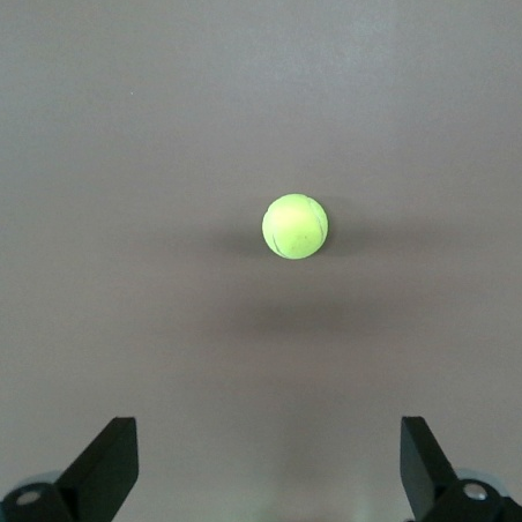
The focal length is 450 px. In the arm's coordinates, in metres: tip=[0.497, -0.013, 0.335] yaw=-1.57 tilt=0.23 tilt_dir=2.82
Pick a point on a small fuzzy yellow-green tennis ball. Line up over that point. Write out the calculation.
Small fuzzy yellow-green tennis ball: pixel (293, 222)
Spot straight below the gripper: (309, 231)
Gap right in the picture: about -0.015 m
Gap up in the picture: about 0.010 m
Picture right, in the arm's axes = (cos(yaw), sin(yaw)) = (cos(-1.57), sin(-1.57)) = (0.001, -1.000)
Picture up, in the arm's axes = (-sin(yaw), cos(yaw)) = (1.000, 0.001)
Move = gap right * picture right + gap up * picture up = -0.015 * (0.001, -1.000) + 0.010 * (1.000, 0.001) = (0.010, 0.015) m
New position = tip + move = (0.497, -0.013) + (0.010, 0.015) = (0.507, 0.002) m
Distance to move = sqrt(0.010^2 + 0.015^2) = 0.018 m
Lined up to begin with (within 0.02 m)? 0.018 < 0.02, so yes
